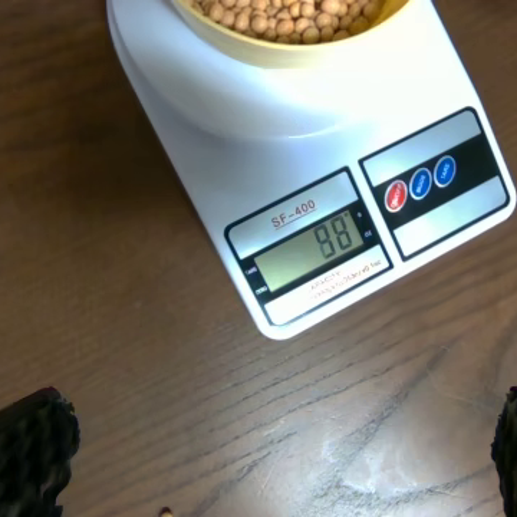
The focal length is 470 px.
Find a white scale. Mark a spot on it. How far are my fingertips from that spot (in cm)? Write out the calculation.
Where the fingertips would meet: pixel (288, 424), depth ≈ 9.5 cm
White scale: pixel (338, 162), depth ≈ 22.4 cm
Ahead = object depth − fingertip depth = 22.4 − 9.5 = 12.9 cm
Right of the fingertips ≈ 2.2 cm
Down from the fingertips ≈ -8.0 cm
Total distance = √(ahead² + right² + down²) = √(12.9² + 2.2² + (-8.0)²) = 15.3 cm
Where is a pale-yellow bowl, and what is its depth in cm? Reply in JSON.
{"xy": [267, 55], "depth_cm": 17.8}
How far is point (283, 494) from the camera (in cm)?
23.8
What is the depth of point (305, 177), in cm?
22.1
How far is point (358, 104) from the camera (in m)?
0.215
